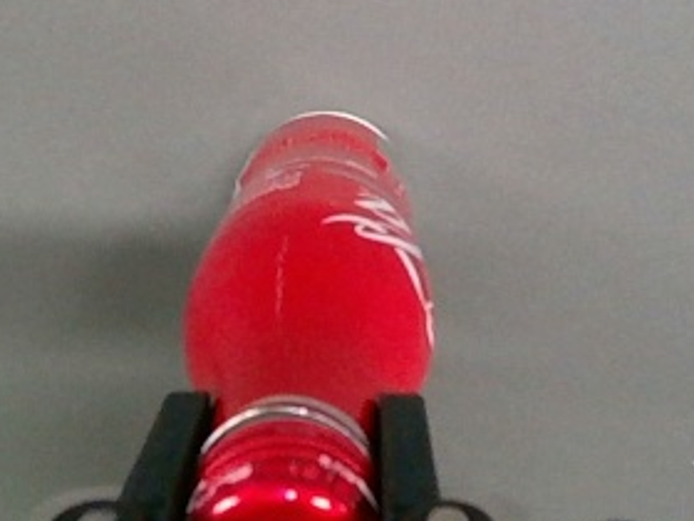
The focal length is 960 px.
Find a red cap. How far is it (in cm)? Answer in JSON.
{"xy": [283, 517], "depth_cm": 11.7}
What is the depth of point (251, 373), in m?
0.152
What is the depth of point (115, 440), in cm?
31.3
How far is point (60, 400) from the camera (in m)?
0.309
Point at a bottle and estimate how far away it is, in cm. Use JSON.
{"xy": [311, 316], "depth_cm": 16.3}
